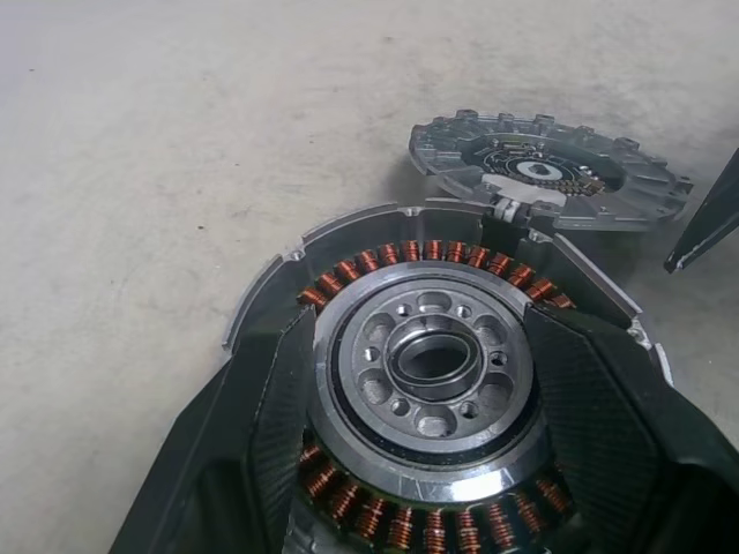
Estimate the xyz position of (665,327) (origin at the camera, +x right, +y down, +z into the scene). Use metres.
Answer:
(0.084, 0.013, 0.130)

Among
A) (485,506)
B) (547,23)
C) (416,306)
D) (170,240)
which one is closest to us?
(485,506)

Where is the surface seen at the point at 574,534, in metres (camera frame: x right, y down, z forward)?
(0.036, 0.045, 0.080)

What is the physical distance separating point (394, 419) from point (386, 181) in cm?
10.5

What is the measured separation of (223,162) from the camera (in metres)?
0.184

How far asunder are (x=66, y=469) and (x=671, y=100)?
261 millimetres

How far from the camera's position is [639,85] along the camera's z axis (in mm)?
213

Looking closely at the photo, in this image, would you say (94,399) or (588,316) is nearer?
(588,316)

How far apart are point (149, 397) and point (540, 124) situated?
0.518 feet

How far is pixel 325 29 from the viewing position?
0.257 m

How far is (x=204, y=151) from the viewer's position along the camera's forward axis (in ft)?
0.619

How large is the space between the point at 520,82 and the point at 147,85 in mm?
181

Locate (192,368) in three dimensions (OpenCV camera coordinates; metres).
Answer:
(-0.049, 0.024, 0.125)

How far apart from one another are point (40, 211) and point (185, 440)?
0.151m

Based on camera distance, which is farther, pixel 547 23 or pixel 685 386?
pixel 547 23

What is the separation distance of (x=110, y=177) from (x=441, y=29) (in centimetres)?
18.9

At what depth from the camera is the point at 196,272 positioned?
0.147 meters

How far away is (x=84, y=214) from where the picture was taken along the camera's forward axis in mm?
166

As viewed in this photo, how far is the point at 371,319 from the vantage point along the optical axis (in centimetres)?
10.7

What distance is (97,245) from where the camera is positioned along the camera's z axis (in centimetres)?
15.7

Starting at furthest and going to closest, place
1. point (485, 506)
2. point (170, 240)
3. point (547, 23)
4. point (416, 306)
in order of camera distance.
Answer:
point (547, 23) > point (170, 240) > point (416, 306) > point (485, 506)

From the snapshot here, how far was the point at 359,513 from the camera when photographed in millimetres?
84

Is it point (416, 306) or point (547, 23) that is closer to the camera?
point (416, 306)
